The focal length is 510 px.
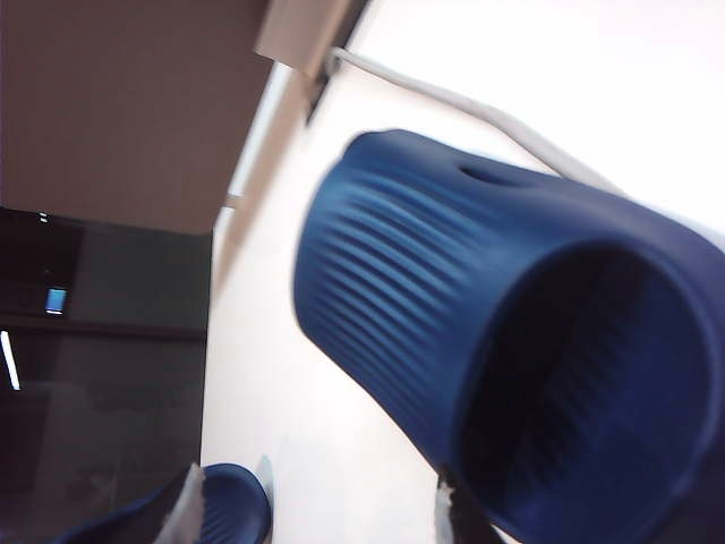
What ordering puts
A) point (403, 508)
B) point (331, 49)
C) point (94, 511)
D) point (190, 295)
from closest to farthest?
point (403, 508), point (331, 49), point (94, 511), point (190, 295)

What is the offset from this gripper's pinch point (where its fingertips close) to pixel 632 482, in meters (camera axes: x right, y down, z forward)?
(0.073, 0.014, 0.030)

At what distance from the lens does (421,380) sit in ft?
0.504

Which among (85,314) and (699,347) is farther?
(85,314)

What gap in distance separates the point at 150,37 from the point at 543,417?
0.563m

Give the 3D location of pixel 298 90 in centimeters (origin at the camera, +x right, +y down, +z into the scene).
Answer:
(-8.1, -20.6, 59.0)

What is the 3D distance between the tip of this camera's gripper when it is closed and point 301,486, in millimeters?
337

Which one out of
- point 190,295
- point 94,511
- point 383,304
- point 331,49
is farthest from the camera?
point 190,295

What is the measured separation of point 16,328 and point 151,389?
748mm

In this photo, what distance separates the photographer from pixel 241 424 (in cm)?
60.7

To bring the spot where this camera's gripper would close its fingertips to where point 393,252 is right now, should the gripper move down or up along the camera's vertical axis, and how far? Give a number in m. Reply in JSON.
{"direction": "up", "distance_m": 0.043}

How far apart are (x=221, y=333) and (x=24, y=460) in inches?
89.94

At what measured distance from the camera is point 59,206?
0.777 m

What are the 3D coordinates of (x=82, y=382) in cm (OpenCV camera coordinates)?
(-148.9, 58.2, 268.7)

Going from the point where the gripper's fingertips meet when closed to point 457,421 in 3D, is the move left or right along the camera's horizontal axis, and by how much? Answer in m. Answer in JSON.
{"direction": "right", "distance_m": 0.034}

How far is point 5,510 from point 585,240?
297.9 centimetres

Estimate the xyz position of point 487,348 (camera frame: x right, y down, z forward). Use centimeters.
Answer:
(3.1, 2.0, 13.5)

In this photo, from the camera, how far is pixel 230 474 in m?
0.432

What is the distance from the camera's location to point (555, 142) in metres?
0.204

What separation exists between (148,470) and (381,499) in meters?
2.742

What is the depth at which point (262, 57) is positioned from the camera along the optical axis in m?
0.587

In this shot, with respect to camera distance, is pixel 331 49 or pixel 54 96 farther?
pixel 54 96

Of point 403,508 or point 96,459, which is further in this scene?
point 96,459

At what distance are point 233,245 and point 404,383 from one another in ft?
2.290

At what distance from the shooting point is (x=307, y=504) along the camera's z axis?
0.388 m

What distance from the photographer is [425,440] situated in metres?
0.161

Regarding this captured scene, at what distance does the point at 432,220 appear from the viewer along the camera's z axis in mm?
153
